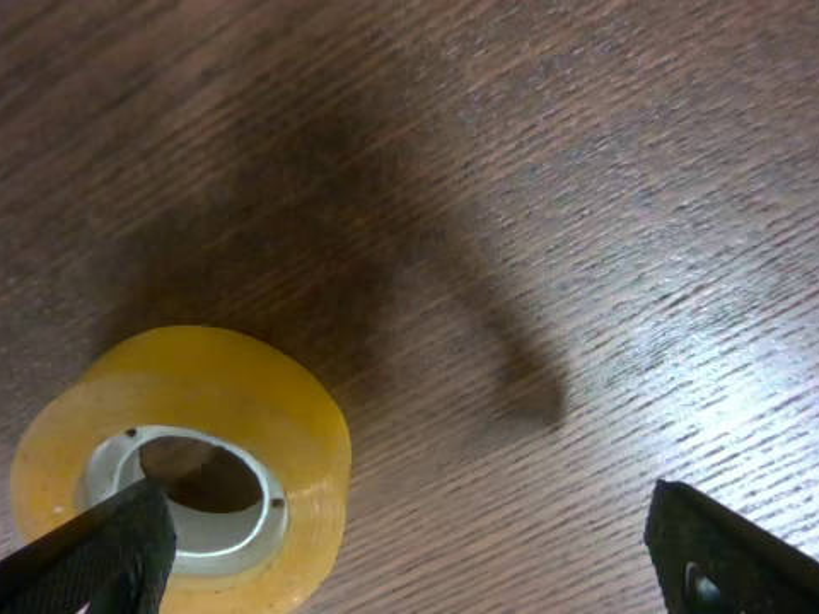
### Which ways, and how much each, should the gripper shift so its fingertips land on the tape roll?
Left 3.5 centimeters, up 2.5 centimeters, forward 0.2 centimeters

